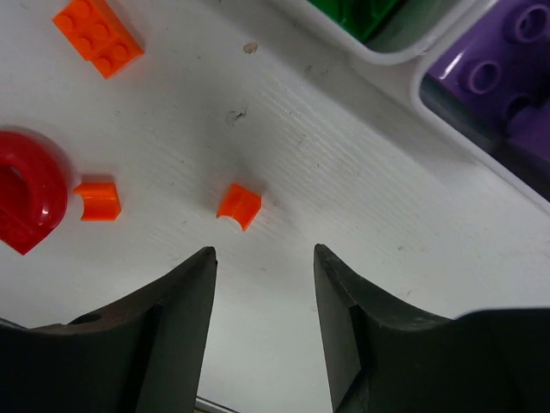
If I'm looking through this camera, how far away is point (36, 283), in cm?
About 18.8 centimetres from the camera.
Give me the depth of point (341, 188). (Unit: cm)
16.4 centimetres from the camera.
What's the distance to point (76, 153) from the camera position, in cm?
About 15.1 centimetres.
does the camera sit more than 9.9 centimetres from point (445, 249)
yep
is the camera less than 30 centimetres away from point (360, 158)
yep
